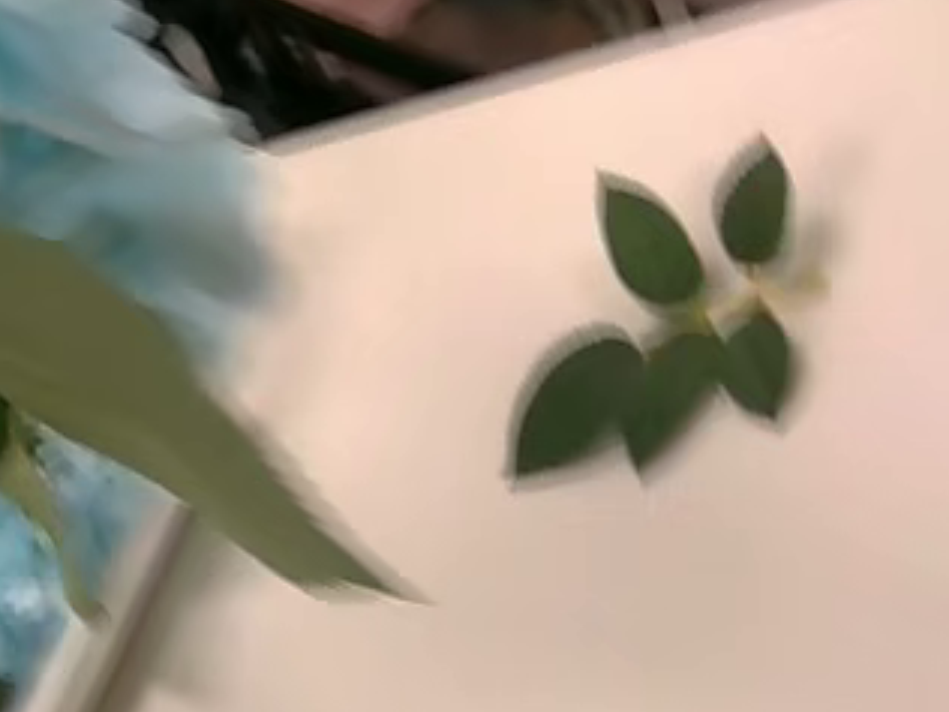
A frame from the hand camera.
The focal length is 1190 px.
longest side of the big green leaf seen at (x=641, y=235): 2.2 in
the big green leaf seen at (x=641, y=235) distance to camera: 17.5 in
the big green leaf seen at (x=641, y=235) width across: 1.1 in
